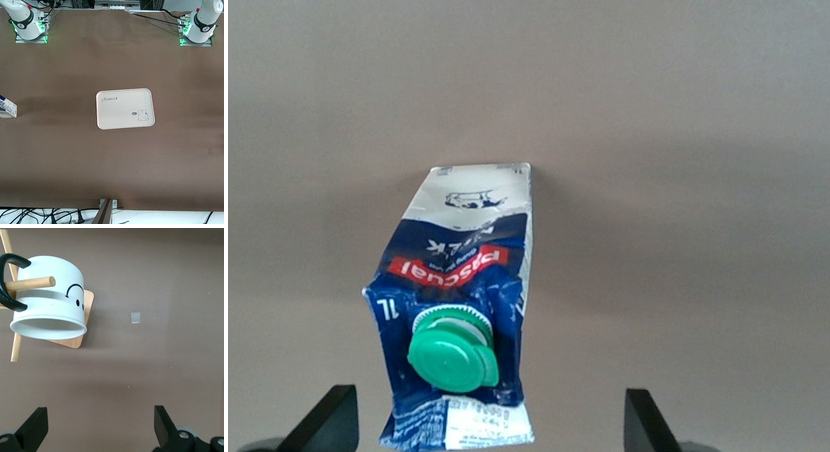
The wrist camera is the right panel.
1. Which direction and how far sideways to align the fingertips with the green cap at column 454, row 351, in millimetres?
left 15 mm
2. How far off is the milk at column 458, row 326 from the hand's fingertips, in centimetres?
3.0 cm
